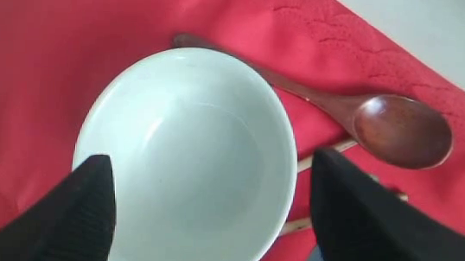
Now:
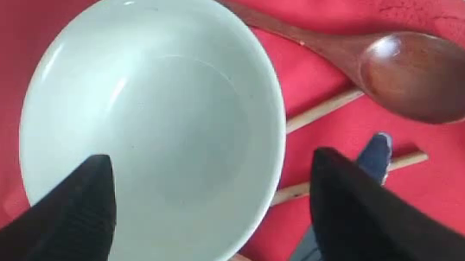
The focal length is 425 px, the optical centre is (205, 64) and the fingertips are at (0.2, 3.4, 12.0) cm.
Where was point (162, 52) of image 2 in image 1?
[193, 100]
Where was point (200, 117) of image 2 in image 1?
[220, 157]
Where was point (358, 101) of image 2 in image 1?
[352, 149]
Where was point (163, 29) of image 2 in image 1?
[196, 82]
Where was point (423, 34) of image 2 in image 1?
[404, 97]
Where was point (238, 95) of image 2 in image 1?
[255, 139]
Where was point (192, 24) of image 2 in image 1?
[221, 79]
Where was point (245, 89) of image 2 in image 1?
[261, 134]
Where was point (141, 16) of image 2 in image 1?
[179, 71]
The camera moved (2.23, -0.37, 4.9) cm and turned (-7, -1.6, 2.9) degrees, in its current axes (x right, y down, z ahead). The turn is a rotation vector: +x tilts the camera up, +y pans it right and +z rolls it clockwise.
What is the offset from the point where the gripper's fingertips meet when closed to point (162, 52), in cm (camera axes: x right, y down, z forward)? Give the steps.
In image 1: (193, 100)
Lens distortion: small
With the camera's turn undone = (193, 100) rotated by (7, 1.6, -2.9) degrees = (205, 48)
Parallax in x = 205 - 162 = 43 px
Pixels from centre = 205 - 205 = 0 px
Depth = (focal length × move right - pixels from centre × move ahead) / parallax = (425 × 2.23 - 0 × 4.9) / 43 = (947.75 - 0) / 43 = 947.75 / 43 = 22.0 cm
Right of the camera = (x - centre x) × depth / focal length = (162 - 205) × 22.0 / 425 = -2.2 cm
Down from the camera = (y - centre y) × depth / focal length = (52 - 64) × 22.0 / 425 = -0.6 cm
From the fingertips = (right, down, depth) - fingertips = (-2.2, -0.6, 22.0) - (0.2, 3.4, 12.0) = (-2.4, -4.0, 10.0) cm
Between the fingers? no
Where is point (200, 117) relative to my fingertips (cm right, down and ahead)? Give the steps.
In image 1: (220, 157)
Lens distortion: small
With the camera's turn undone = (220, 157) rotated by (7, 1.6, -2.9) degrees = (235, 103)
Parallax in x = 235 - 200 = 35 px
Pixels from centre = 235 - 205 = 30 px
Depth = (focal length × move right - pixels from centre × move ahead) / parallax = (425 × 2.23 - 30 × 4.9) / 35 = (947.75 - 147) / 35 = 800.75 / 35 = 22.9 cm
Right of the camera = (x - centre x) × depth / focal length = (200 - 205) × 22.9 / 425 = -0.3 cm
Down from the camera = (y - centre y) × depth / focal length = (117 - 64) × 22.9 / 425 = 2.9 cm
From the fingertips = (right, down, depth) - fingertips = (-0.3, 2.9, 22.9) - (0.2, 3.4, 12.0) = (-0.5, -0.5, 10.9) cm
Between the fingers? no
